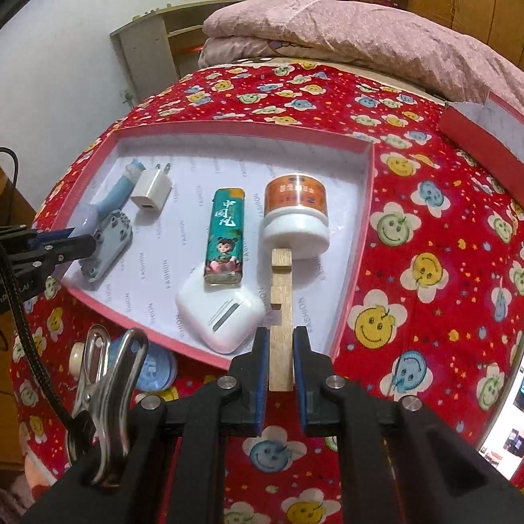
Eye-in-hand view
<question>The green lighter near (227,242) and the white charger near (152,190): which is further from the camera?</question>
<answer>the white charger</answer>
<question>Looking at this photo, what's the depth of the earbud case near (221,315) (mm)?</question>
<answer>~142 mm</answer>
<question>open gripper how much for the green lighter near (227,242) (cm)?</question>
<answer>~2 cm</answer>
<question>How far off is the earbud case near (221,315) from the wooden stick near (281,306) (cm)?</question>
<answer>~4 cm</answer>
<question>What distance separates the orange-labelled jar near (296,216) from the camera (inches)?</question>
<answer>~5 in</answer>
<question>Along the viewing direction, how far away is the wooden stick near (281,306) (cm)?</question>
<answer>~13 cm</answer>
